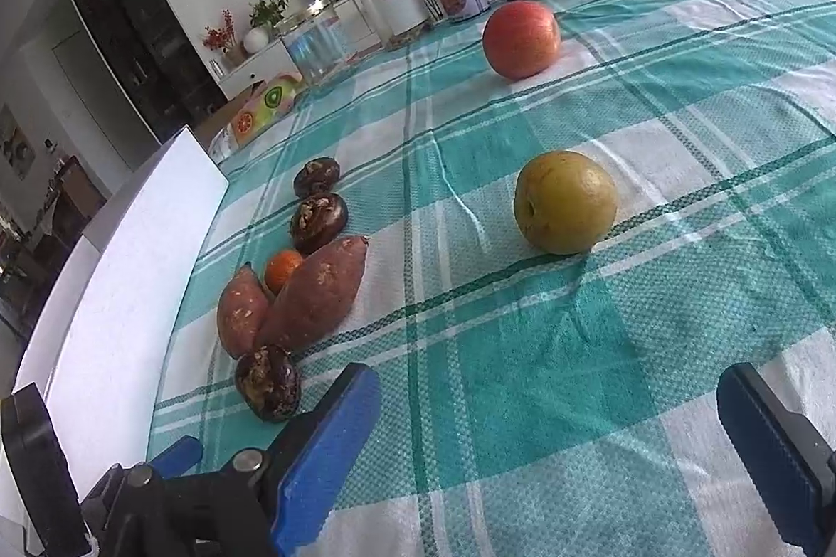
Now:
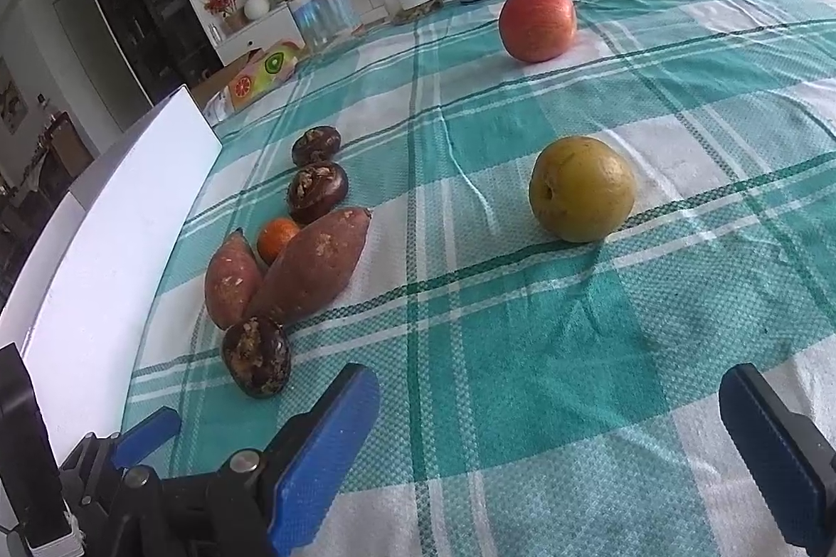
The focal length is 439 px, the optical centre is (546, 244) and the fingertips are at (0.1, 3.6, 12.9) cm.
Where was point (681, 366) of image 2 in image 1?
[668, 370]
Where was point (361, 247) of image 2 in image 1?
[360, 274]
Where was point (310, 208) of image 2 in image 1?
[313, 238]
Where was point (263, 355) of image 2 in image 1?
[274, 381]
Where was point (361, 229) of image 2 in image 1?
[359, 256]
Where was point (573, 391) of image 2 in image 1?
[564, 400]
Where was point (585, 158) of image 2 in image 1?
[562, 172]
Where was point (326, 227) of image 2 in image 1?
[326, 257]
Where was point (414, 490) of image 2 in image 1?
[417, 501]
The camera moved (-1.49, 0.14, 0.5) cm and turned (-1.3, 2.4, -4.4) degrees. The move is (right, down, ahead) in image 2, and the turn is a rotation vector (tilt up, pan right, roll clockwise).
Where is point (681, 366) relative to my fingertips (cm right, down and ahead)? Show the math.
Match in image 1: (668, 370)
Lens distortion: small
Corrected for the turn = (668, 370) rotated by (1.3, -2.4, 4.4) degrees = (638, 366)
Parallax in x = 638 − 681 = -43 px
Pixels from centre = 638 − 546 = 92 px
Depth = (focal length × move right − pixels from centre × move ahead) / parallax = (439 × (-1.49) − 92 × 0.5) / (-43) = (-654.11 − 46) / (-43) = -700.11 / (-43) = 16.3 cm
Right of the camera ≈ 5.3 cm
Down from the camera ≈ 4.8 cm
Offset = (right, down, depth) − fingertips = (5.3, 4.8, 16.3) − (0.1, 3.6, 12.9) = (5.2, 1.2, 3.4) cm
Between the fingers? no
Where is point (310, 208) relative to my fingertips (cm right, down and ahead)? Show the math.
Match in image 1: (313, 238)
Lens distortion: large, but it mostly cancels out here
Corrected for the turn = (313, 238) rotated by (1.3, -2.4, 4.4) degrees = (290, 209)
Parallax in x = 290 − 310 = -20 px
Pixels from centre = 290 − 546 = -256 px
Depth = (focal length × move right − pixels from centre × move ahead) / parallax = (439 × (-1.49) − (-256) × 0.5) / (-20) = (-654.11 − (-128)) / (-20) = -526.11 / (-20) = 26.3 cm
Right of the camera ≈ -15.9 cm
Down from the camera ≈ -2.5 cm
Offset = (right, down, depth) − fingertips = (-15.9, -2.5, 26.3) − (0.1, 3.6, 12.9) = (-16.0, -6.1, 13.4) cm
Between the fingers? no
